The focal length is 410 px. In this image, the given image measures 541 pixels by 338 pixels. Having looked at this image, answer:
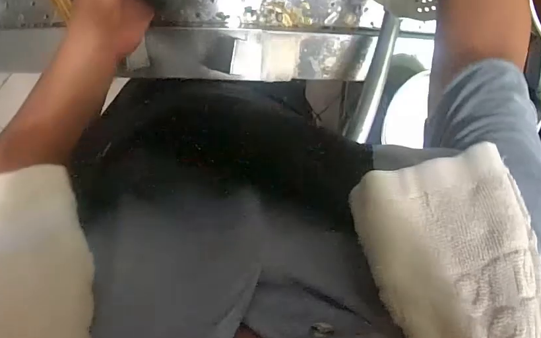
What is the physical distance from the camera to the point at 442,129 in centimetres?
31.3

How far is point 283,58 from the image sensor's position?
0.613 metres

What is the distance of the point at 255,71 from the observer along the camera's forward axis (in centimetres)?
60.8

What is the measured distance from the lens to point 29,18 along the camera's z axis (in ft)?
1.809

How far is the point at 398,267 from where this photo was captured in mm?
177
